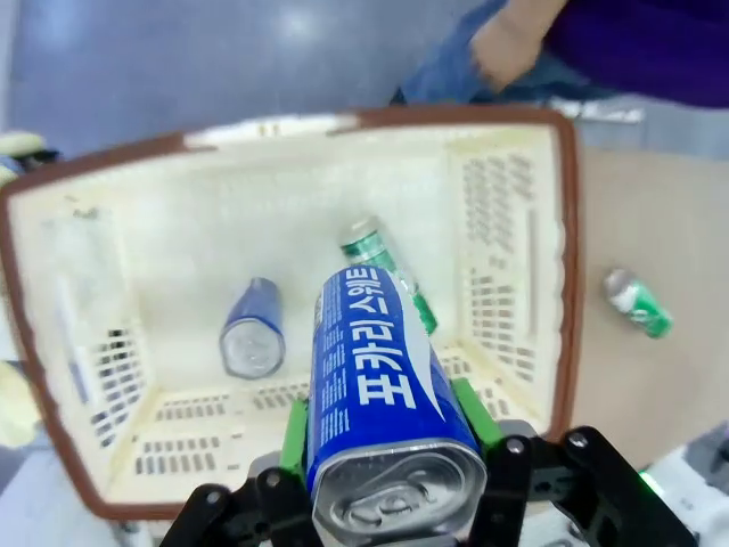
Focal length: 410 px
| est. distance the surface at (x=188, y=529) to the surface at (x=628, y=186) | 0.596 meters. |
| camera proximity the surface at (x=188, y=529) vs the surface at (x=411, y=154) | The surface at (x=188, y=529). |
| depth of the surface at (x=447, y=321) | 0.467 meters. |
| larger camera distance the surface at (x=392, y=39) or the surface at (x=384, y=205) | The surface at (x=392, y=39). |
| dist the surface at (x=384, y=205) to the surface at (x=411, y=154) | 0.062 meters. |
